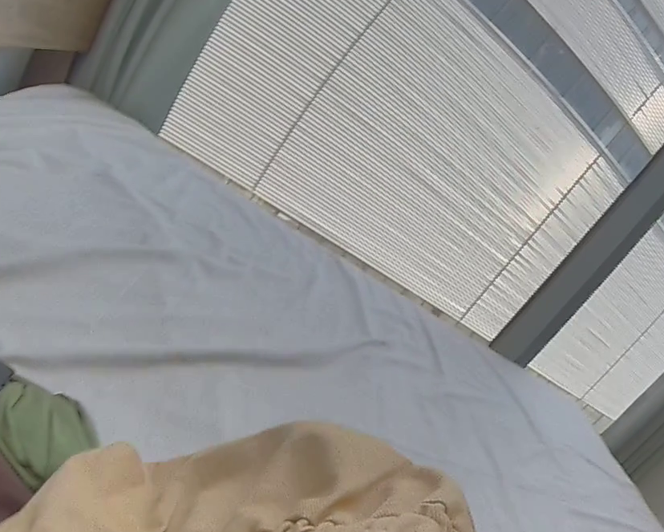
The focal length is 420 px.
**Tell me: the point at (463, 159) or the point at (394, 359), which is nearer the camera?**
point at (394, 359)

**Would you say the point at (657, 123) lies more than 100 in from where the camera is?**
No.

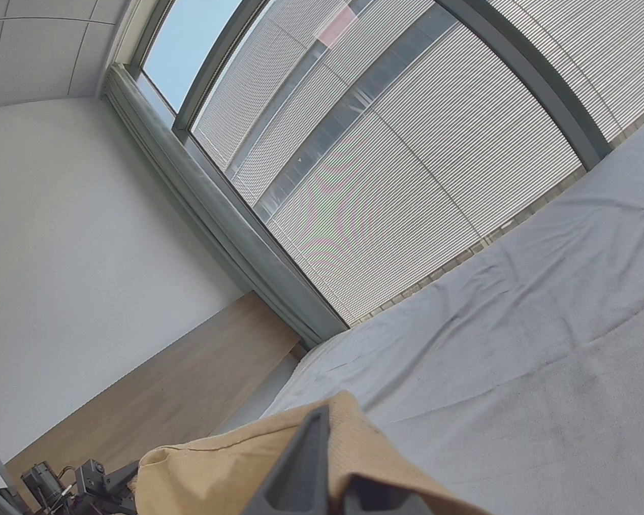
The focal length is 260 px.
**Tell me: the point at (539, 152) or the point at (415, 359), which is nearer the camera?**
point at (415, 359)

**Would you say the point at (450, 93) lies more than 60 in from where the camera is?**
No.

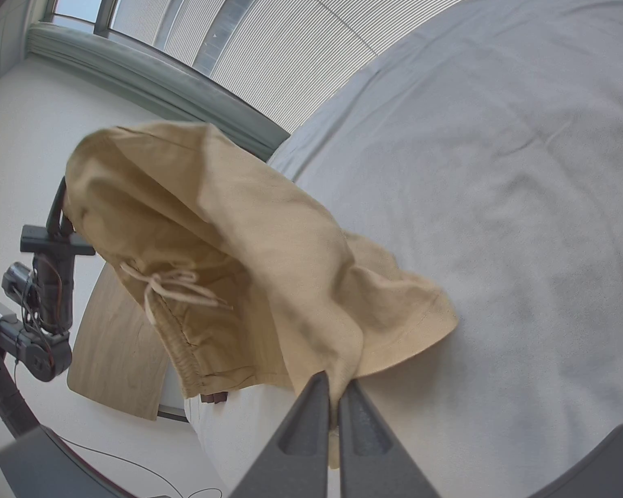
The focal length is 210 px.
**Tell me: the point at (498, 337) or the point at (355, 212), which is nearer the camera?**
point at (498, 337)

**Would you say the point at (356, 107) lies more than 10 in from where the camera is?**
Yes.

